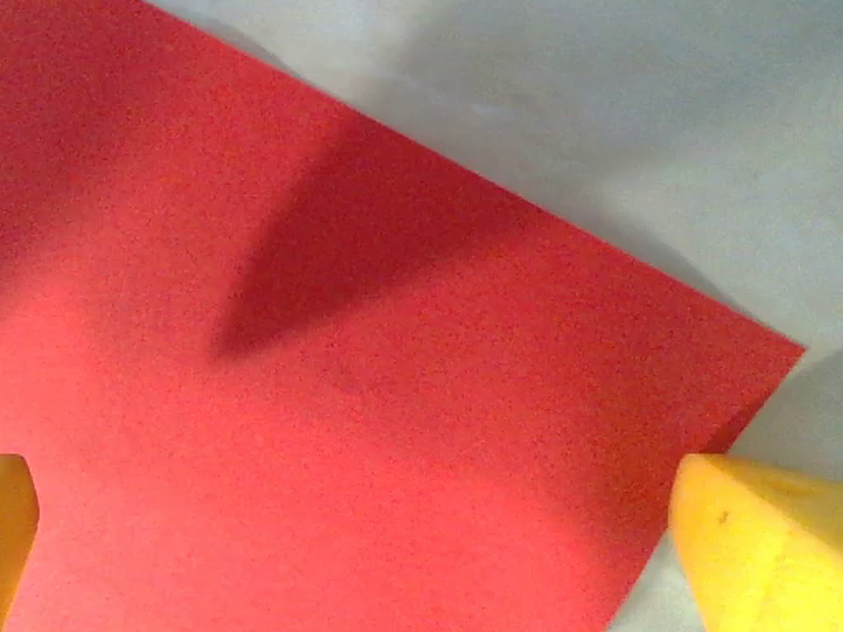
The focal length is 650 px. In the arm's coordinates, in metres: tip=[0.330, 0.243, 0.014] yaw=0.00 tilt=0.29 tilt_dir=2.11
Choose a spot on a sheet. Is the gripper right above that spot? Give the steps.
Sheet: pixel (152, 253)
Spot straight below the gripper: (359, 468)
Gap right in the picture ≈ -0.031 m
Gap up in the picture ≈ 0.032 m
Picture right, in the arm's axes = (cos(yaw), sin(yaw)) = (cos(0.00), sin(0.00)) = (1.000, 0.000)
Picture up, in the arm's axes = (-sin(yaw), cos(yaw)) = (0.000, 1.000)
Move = gap right × picture right + gap up × picture up = -0.031 × (1.000, 0.000) + 0.032 × (0.000, 1.000) = (-0.031, 0.032) m
Target = tip + move = (0.330, 0.243) + (-0.031, 0.032) = (0.299, 0.275) m
Length of the move = √((-0.031)² + 0.032²) = 0.045 m
Lined up (within 0.02 m)? 0.045 ≥ 0.02, so no
